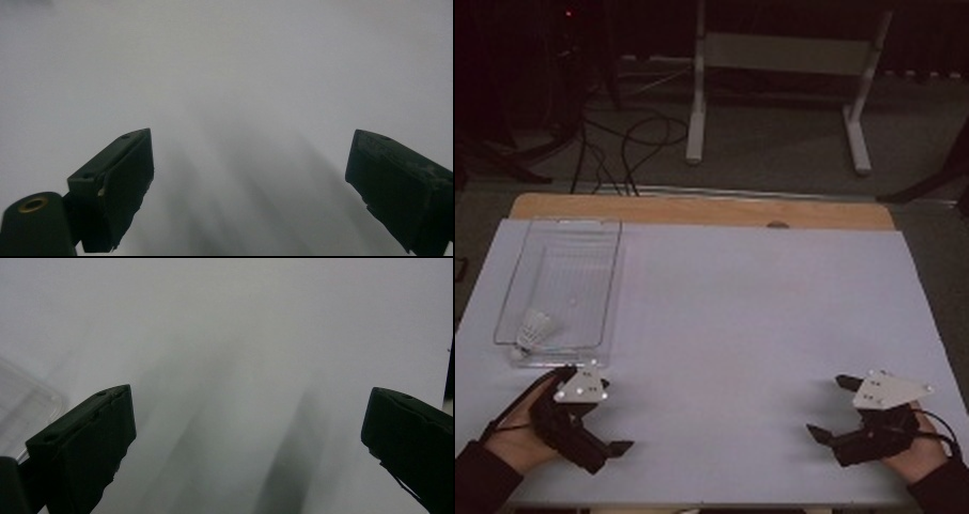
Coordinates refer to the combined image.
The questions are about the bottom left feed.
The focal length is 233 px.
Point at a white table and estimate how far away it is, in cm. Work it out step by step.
Pixel: (240, 322)
Edge pixels: (53, 386), (443, 386)
Size in pixels = 443 - 53 = 390 px
Actual size ≈ 24.0 cm
Distance from the camera = focal length × actual size / size in pixels = 233 × 24.0 / 390 = 14.3 cm
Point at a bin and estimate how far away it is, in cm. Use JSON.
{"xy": [27, 413], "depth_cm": 12.4}
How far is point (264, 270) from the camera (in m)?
0.18
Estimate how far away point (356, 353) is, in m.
0.15
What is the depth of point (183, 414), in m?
0.13
